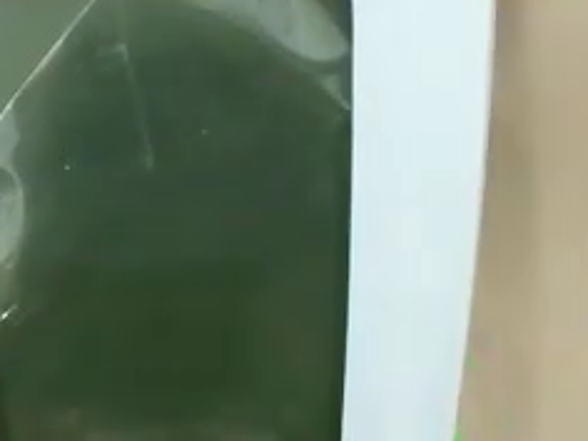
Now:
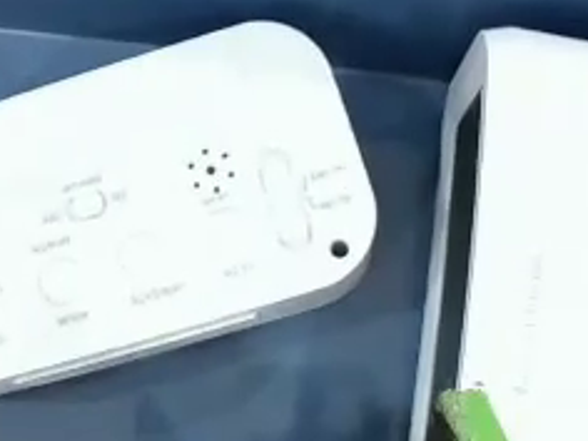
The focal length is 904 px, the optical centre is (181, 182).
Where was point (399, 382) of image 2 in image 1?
hidden
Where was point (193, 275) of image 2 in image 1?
out of view
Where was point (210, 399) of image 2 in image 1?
hidden
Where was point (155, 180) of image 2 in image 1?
out of view
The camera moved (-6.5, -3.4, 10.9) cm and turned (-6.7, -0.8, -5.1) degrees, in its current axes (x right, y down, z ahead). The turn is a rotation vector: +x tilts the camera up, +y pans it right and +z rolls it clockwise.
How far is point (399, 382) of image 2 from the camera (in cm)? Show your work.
Match in image 1: hidden, so can't triangulate
Depth: about 25.3 cm
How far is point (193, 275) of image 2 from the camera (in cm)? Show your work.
Match in image 1: out of view, so can't triangulate
Depth: about 21.3 cm
